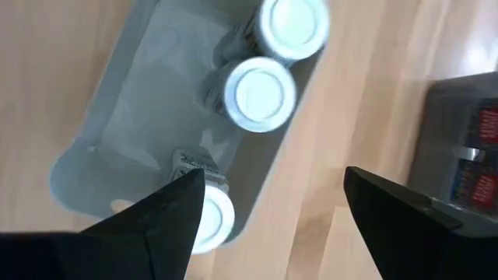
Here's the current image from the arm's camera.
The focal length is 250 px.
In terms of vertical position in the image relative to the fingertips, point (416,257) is further down.
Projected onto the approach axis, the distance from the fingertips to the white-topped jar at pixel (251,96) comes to 0.053 m.
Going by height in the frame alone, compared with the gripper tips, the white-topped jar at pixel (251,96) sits higher.
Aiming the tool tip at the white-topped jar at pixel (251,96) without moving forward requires 0.009 m left and 0.028 m up.
